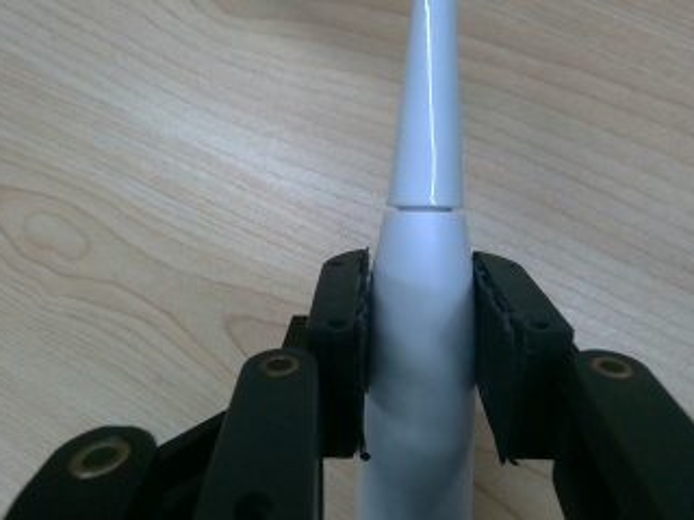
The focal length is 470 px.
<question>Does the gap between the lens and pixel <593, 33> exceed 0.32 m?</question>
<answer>No.</answer>
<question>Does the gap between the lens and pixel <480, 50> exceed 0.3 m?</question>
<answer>No.</answer>
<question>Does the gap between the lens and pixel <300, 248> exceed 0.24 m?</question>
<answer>No.</answer>
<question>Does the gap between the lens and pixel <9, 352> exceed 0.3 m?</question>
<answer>No.</answer>
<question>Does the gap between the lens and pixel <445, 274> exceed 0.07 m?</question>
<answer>Yes.</answer>
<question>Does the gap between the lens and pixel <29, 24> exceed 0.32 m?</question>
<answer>No.</answer>
